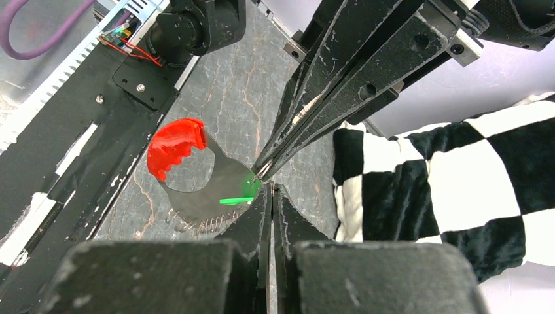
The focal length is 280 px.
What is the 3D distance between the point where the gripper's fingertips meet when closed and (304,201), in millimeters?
430

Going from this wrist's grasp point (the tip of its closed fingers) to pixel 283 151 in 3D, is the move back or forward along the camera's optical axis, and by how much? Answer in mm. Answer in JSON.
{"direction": "forward", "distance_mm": 19}

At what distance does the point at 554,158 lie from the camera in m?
0.498

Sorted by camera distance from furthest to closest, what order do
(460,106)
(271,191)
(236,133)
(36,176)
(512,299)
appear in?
(460,106)
(512,299)
(236,133)
(36,176)
(271,191)

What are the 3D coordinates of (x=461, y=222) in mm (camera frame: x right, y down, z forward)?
(340, 119, 516)

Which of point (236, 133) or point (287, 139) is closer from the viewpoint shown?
point (287, 139)

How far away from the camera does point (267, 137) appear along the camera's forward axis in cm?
53.3

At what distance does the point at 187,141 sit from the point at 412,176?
47.1 centimetres

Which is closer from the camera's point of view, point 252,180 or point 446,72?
point 252,180

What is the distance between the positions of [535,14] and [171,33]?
33.4 cm

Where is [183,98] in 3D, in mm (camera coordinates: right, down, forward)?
(-142, -91, 432)

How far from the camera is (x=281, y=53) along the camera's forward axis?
0.601 metres

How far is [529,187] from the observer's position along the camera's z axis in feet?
1.626

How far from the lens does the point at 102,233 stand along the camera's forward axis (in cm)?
33.3

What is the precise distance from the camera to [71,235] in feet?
1.028

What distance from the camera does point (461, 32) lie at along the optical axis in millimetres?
135

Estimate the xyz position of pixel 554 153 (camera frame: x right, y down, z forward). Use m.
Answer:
(0.495, -0.008, 0.501)

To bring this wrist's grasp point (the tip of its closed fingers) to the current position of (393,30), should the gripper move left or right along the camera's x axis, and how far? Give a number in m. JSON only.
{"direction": "right", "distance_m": 0.057}

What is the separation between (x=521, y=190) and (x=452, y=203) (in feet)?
0.373

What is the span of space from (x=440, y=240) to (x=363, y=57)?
50.3 cm

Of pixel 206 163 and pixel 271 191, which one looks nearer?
pixel 271 191

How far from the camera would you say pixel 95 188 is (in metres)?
0.335

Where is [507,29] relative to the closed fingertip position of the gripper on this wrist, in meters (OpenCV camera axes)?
(0.142, -0.095, 0.021)

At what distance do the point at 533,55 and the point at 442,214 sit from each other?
1.291 ft

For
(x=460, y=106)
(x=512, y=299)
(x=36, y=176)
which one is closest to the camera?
(x=36, y=176)

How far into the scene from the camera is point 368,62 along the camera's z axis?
0.141m
